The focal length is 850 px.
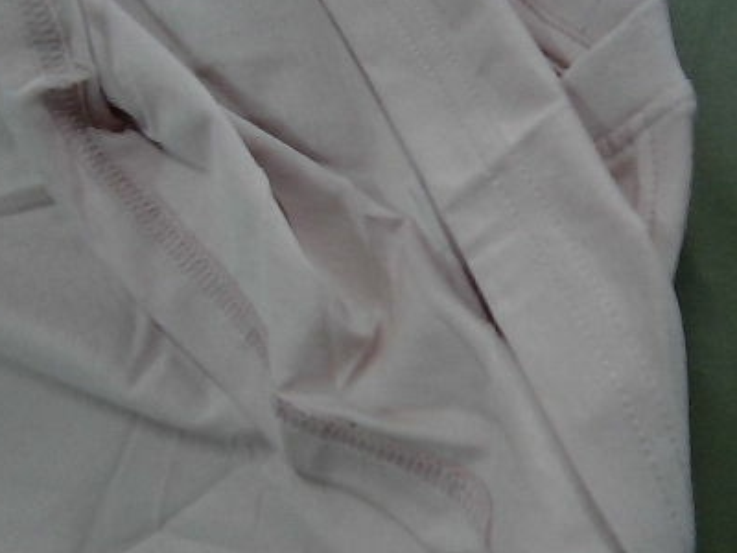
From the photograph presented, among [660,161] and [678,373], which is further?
[660,161]

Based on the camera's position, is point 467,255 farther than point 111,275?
No

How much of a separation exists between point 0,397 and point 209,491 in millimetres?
63

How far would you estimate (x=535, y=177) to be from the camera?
0.602 feet

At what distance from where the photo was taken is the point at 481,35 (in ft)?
0.626

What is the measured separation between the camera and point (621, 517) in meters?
0.160

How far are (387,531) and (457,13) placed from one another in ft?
0.403

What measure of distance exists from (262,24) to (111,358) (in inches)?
3.67

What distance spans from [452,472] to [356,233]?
60 millimetres

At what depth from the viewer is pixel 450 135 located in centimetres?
19.3

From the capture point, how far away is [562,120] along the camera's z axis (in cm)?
18.2

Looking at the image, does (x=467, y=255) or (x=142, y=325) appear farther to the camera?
(x=142, y=325)

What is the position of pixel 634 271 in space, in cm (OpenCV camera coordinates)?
(5.4, -0.1, 17.0)

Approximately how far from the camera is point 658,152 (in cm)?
18.6

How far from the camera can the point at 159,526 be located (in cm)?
23.1

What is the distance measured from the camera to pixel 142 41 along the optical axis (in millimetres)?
211

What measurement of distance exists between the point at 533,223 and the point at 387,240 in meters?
0.037

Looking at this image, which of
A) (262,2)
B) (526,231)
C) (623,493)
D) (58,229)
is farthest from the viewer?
(58,229)

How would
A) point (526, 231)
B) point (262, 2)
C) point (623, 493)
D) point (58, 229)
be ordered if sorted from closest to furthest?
point (623, 493)
point (526, 231)
point (262, 2)
point (58, 229)

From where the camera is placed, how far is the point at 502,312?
0.182m

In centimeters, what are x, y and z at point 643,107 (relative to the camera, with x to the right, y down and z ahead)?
(6.3, -3.8, 18.8)

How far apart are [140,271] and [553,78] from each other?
11.2 cm

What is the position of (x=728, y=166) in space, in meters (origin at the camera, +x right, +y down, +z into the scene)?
(0.086, -0.026, 0.195)
